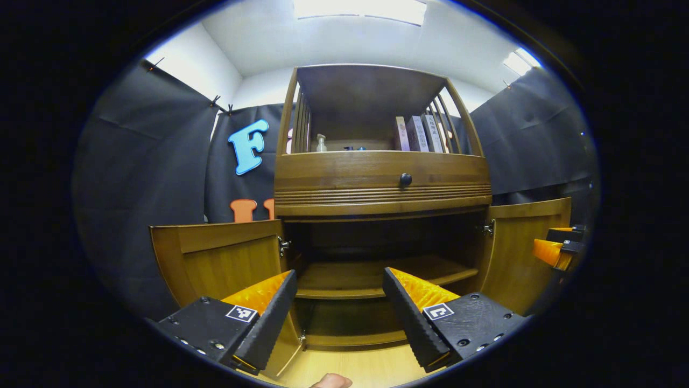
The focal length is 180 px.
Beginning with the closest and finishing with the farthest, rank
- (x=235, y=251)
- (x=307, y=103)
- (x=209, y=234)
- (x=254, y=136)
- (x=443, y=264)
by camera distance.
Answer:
1. (x=209, y=234)
2. (x=235, y=251)
3. (x=443, y=264)
4. (x=307, y=103)
5. (x=254, y=136)

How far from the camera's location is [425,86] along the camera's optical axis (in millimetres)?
521

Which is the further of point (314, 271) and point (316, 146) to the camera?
point (316, 146)

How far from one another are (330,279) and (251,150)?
78.5 centimetres

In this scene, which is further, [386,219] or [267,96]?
[267,96]

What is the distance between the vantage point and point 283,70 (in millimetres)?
1326

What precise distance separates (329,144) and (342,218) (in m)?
0.551

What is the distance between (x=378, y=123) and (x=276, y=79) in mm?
1400

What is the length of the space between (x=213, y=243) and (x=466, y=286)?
24.78 inches

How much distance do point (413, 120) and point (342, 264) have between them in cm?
68.0

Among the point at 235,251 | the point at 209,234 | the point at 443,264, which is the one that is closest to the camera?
the point at 209,234

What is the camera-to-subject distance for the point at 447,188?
34.4cm

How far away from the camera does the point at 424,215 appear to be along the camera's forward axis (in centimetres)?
33.9

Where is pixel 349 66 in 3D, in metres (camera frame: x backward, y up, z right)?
(-0.447, 0.521, 0.018)

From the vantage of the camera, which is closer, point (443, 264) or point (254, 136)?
point (443, 264)

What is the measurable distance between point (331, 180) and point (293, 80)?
425mm

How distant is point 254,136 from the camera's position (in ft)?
2.632

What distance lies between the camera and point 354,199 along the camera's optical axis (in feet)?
1.105

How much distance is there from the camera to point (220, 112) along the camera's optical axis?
0.762 metres

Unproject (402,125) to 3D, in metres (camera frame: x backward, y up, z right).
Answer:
(-0.607, 0.314, 0.235)

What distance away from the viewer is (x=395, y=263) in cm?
51.9

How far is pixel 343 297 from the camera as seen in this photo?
1.058 feet

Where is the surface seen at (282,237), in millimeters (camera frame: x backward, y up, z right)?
(-330, -99, -127)
